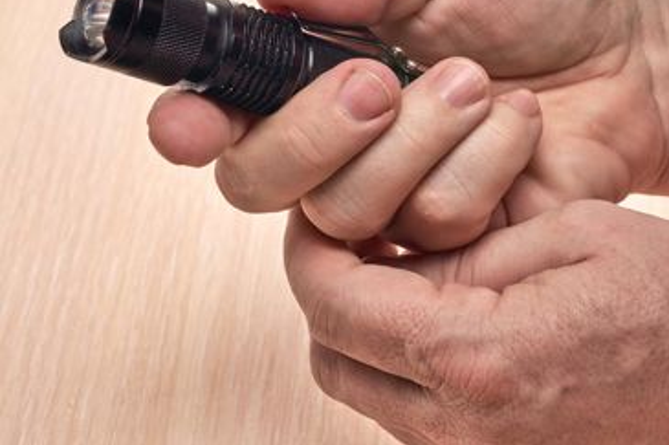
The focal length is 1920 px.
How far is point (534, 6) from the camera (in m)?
0.54
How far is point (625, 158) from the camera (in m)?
0.57
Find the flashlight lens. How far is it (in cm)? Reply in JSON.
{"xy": [99, 11], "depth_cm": 42.4}
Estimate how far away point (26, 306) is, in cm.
50.9
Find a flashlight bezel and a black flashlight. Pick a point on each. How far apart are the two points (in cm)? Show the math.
Flashlight bezel: pixel (121, 15), depth: about 41.9 cm
Black flashlight: pixel (208, 39), depth: about 43.5 cm
Offset across the image: about 1.7 cm
Depth offset = 43.5 - 41.9 = 1.6 cm
Distance = sqrt(offset across the image^2 + depth offset^2) = sqrt(1.7^2 + 1.6^2) = 2.3 cm
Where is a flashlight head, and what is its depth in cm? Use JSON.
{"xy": [136, 22], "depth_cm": 42.1}
